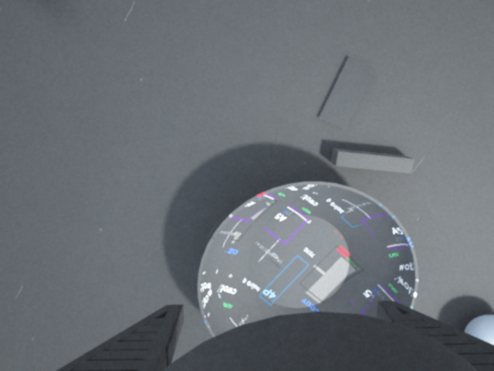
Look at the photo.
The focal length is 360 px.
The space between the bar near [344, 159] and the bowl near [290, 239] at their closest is 28 millimeters.
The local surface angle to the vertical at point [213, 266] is 37 deg.
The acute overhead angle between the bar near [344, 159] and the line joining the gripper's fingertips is 7 deg.
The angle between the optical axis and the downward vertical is 14 deg.
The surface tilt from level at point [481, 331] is 80 deg.
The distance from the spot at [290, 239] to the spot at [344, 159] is 101 millimeters.
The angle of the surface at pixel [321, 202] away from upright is 45 deg.
